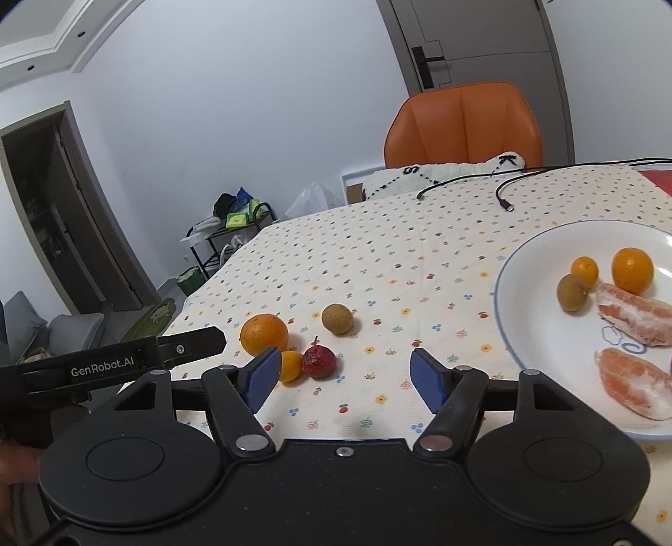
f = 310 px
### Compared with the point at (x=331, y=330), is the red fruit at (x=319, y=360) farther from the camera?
No

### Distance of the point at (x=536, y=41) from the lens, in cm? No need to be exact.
105 cm

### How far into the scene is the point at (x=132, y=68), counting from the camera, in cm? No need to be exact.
152 cm

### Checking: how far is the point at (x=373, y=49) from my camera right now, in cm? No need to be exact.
132 cm

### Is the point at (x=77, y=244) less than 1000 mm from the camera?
No

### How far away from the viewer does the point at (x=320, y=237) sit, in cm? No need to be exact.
47 cm

